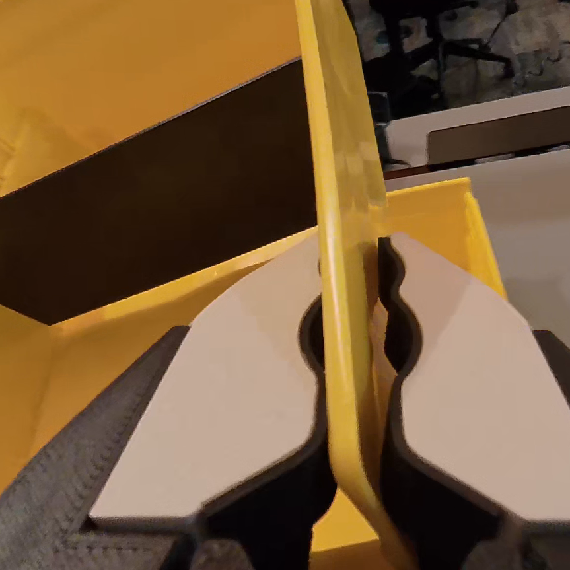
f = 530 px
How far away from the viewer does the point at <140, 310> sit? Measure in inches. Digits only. 11.0
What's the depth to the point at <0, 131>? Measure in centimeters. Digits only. 31.6
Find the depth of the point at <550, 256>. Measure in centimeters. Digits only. 48.0
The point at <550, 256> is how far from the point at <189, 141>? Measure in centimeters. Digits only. 40.1
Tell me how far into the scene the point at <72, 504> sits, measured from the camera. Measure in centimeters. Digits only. 7.1
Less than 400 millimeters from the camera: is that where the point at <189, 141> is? Yes.
